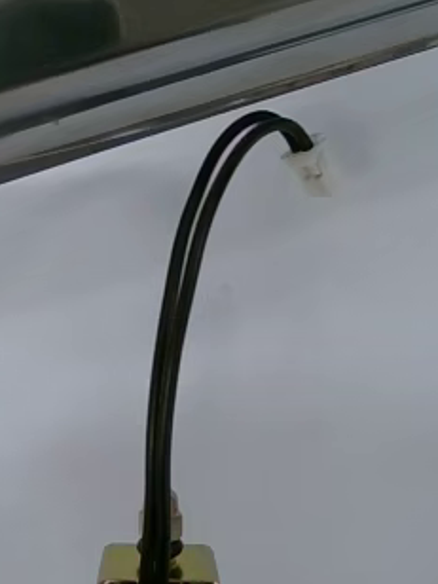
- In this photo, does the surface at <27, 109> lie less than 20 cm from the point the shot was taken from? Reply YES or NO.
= YES
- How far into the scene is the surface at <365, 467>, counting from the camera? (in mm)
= 153
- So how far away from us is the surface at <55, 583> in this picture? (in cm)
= 14.4
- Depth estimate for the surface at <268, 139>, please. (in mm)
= 129
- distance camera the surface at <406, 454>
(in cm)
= 15.5
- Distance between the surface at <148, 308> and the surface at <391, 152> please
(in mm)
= 51
